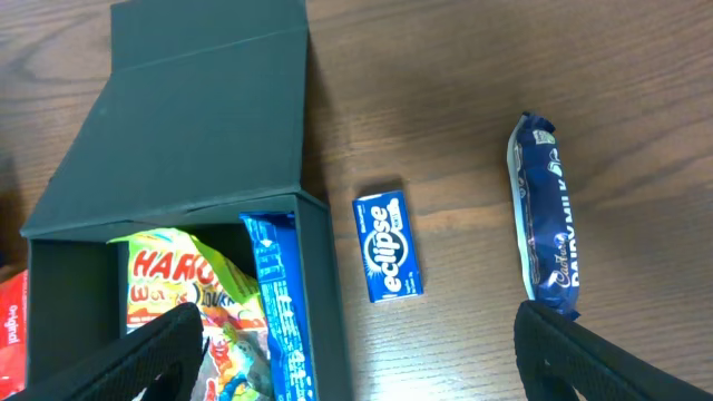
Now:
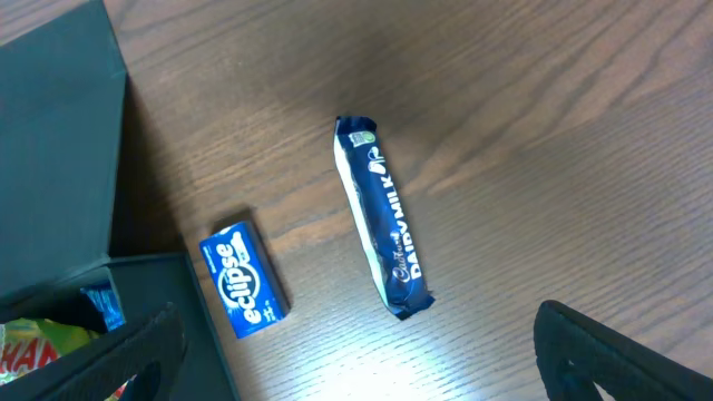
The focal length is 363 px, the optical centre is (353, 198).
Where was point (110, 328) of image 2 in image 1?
[260, 259]
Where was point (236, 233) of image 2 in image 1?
[394, 199]
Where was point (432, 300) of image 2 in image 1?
[577, 314]
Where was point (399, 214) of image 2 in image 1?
[569, 219]
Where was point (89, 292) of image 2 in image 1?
[248, 220]
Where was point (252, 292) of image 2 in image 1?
[398, 260]
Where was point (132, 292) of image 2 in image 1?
[304, 227]
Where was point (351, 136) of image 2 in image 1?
[535, 133]
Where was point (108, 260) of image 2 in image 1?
[298, 189]
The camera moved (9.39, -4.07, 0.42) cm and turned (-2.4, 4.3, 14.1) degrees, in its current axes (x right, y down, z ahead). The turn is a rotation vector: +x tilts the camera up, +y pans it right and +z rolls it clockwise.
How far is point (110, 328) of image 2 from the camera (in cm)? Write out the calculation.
Match in image 1: (260, 259)
Lens distortion: small
Without the rotation = (260, 259) rotated by (2.4, -4.3, -14.1) degrees = (248, 269)
Disparity in x = 248 − 110 = 138 px
Pixels from centre = 248 − 353 = -105 px
Depth = (focal length × move right − pixels from centre × move ahead) / disparity = (363 × 9.39 − (-105) × 0.42) / 138 = (3408.57 − (-44.1)) / 138 = 3452.67 / 138 = 25.0 cm
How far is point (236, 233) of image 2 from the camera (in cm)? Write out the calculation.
Match in image 1: (394, 199)
Lens distortion: small
Without the rotation = (394, 199) rotated by (2.4, -4.3, -14.1) degrees = (364, 177)
Disparity in x = 364 − 236 = 128 px
Pixels from centre = 364 − 353 = 11 px
Depth = (focal length × move right − pixels from centre × move ahead) / disparity = (363 × 9.39 − 11 × 0.42) / 128 = (3408.57 − 4.62) / 128 = 3403.95 / 128 = 26.6 cm
